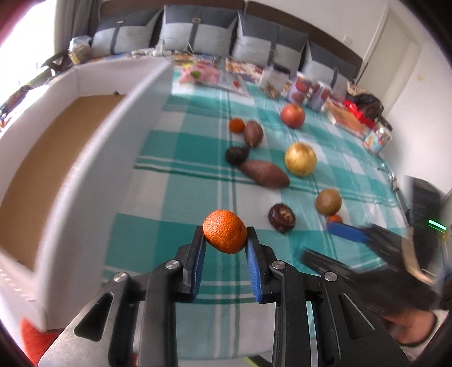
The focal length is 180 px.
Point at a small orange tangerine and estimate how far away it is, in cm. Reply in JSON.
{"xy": [225, 235], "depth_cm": 10.5}
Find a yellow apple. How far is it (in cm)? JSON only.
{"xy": [300, 159], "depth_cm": 28.2}
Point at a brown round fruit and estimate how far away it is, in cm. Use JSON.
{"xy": [328, 201], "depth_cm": 25.4}
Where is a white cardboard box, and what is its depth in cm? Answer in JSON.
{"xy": [93, 158], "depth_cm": 12.5}
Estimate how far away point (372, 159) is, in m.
0.498
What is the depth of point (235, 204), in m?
0.250
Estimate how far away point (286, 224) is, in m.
0.227
